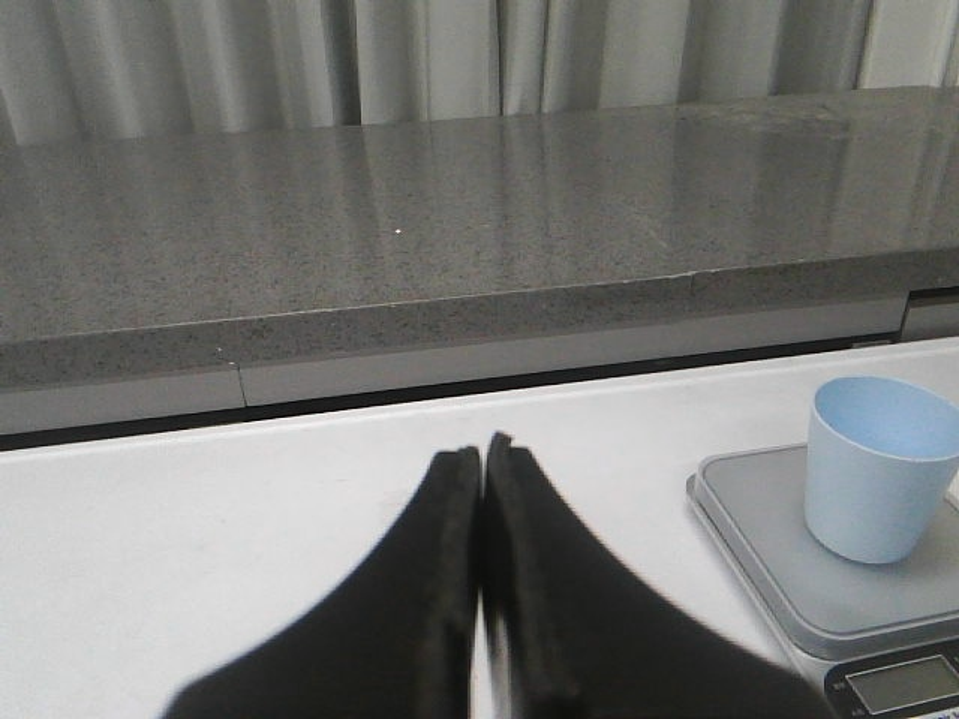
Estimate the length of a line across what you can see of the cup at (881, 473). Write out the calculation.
True span ≈ 10.1 cm
Opposite edges: (876, 563), (887, 377)
Apparent span = √((887 − 876)² + (563 − 377)²) = 186 px
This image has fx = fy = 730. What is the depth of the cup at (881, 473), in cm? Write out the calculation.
Distance = focal length × true span ÷ apparent span = 730 × 10.1 ÷ 186 = 39.6 cm
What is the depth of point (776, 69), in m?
1.216
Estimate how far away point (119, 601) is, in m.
0.446
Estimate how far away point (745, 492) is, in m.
0.459
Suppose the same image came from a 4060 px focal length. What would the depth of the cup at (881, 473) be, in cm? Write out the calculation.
Distance = focal length × true span ÷ apparent span = 4060 × 10.1 ÷ 186 = 220.5 cm
